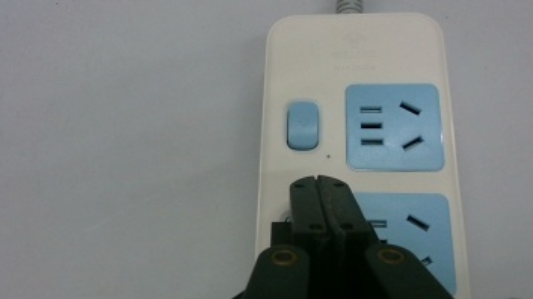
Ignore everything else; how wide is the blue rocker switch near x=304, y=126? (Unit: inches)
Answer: 0.4 in
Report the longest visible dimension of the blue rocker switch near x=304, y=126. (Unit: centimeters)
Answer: 1.8 cm
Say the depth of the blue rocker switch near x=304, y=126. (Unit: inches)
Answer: 4.7 in
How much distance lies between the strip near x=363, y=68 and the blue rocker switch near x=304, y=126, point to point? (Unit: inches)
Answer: 1.3 in
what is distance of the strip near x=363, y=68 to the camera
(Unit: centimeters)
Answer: 12.5 cm
